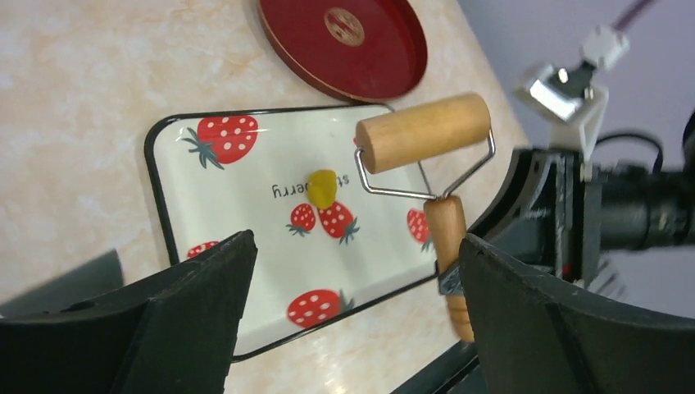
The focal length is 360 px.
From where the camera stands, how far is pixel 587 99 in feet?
0.737

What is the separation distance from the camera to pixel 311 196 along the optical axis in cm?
43.2

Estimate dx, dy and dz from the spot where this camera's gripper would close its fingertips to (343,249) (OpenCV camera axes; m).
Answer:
(-0.012, 0.046, 0.295)

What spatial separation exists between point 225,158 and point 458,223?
0.916ft

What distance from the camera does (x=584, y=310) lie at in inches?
2.80

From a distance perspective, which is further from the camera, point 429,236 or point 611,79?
point 611,79

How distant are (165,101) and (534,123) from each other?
2.250 ft

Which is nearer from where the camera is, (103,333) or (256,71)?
(103,333)

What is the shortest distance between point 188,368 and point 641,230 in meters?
0.270

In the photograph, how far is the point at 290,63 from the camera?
0.486 meters

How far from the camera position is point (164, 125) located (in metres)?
0.385

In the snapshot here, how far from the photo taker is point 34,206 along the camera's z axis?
31.4 centimetres

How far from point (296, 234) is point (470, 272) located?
31.1 cm

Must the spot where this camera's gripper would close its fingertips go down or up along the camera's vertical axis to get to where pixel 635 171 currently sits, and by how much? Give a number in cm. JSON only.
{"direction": "up", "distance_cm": 3.7}

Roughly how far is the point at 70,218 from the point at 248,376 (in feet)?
0.738

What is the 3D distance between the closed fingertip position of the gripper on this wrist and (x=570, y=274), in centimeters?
17.5

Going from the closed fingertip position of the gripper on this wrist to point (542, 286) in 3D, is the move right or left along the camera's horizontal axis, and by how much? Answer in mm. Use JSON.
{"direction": "right", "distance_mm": 48}

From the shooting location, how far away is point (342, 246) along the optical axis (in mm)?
444

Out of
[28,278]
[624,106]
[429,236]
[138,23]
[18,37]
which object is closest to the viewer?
[28,278]

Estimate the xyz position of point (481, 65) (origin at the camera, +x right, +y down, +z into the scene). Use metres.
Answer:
(0.268, -0.275, 0.735)

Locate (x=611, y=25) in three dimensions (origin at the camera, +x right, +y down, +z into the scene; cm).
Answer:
(44.8, -29.8, 60.7)

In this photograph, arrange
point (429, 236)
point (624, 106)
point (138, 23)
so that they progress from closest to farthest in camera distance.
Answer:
point (138, 23)
point (429, 236)
point (624, 106)

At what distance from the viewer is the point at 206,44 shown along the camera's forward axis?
0.448m

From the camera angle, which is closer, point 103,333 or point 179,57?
point 103,333

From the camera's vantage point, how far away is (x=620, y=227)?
0.752 feet

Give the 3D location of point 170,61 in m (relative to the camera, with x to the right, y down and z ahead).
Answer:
(-0.217, -0.161, 0.418)

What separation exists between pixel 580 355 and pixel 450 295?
0.203 meters
